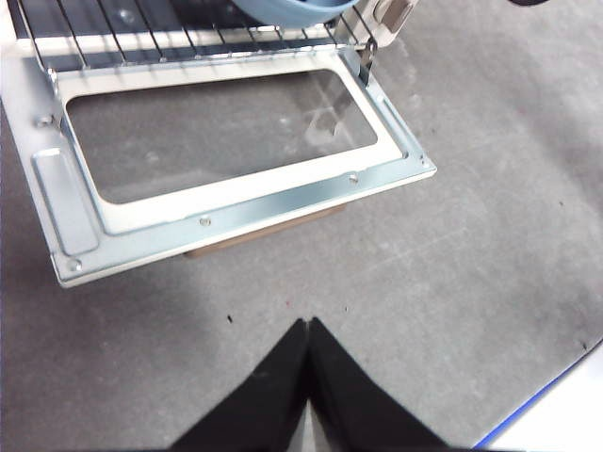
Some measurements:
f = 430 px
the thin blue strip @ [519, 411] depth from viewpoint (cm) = 33.7
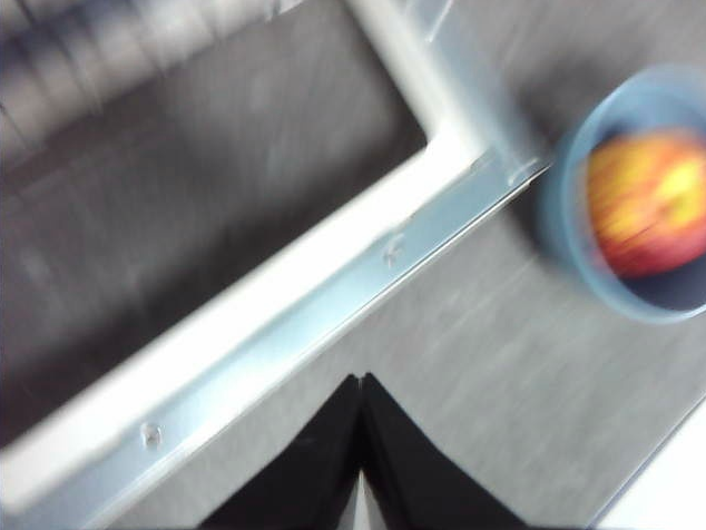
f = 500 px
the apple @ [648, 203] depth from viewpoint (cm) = 23.8
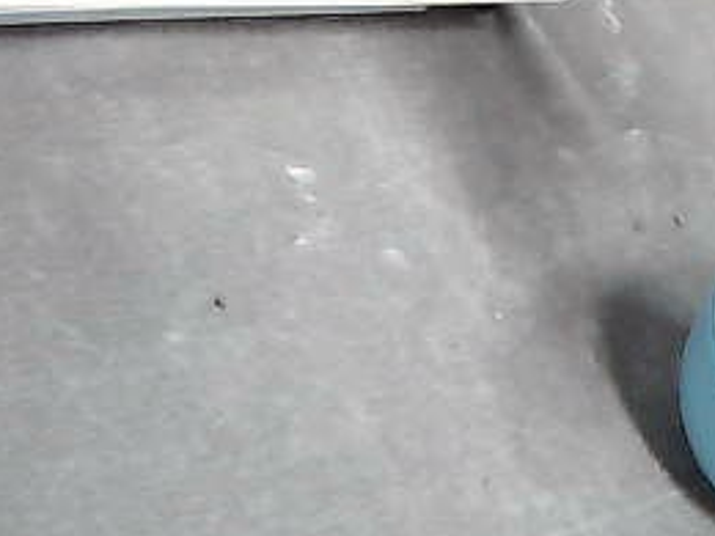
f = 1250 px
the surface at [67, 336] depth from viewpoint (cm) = 37.5
